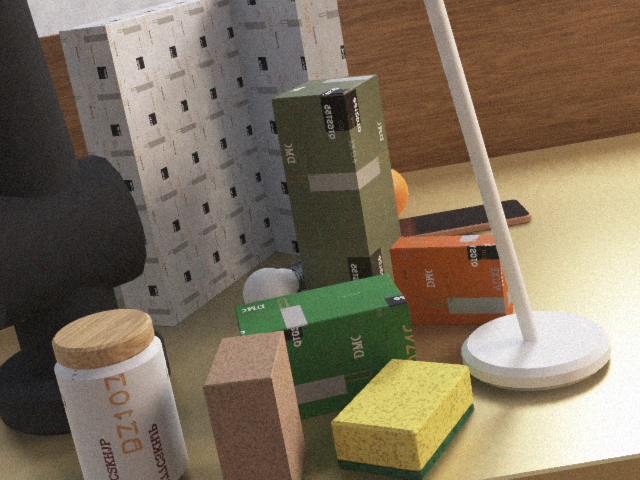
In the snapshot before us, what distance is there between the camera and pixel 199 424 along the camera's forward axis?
0.752 m

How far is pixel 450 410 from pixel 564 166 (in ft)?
2.142

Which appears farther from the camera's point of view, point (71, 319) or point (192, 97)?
point (192, 97)

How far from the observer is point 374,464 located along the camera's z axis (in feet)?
2.109

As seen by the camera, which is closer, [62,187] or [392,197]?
[62,187]

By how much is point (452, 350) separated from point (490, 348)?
0.055 metres

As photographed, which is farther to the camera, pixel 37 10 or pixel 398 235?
pixel 37 10

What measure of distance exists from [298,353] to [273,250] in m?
0.399

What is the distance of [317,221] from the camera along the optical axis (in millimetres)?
903

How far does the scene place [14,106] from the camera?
74.2 cm

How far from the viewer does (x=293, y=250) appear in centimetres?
109.0

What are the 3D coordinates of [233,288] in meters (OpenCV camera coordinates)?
(-0.088, 0.050, 1.024)

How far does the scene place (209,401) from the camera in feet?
1.983

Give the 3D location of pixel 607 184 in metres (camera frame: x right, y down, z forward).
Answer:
(0.329, -0.064, 1.147)

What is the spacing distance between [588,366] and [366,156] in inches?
11.17

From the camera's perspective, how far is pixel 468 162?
134.0 centimetres

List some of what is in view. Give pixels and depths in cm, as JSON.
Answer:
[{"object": "sponge", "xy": [403, 419], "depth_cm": 63.5}, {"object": "box", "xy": [175, 146], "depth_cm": 95.0}]

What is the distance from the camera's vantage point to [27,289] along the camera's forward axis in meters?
0.739
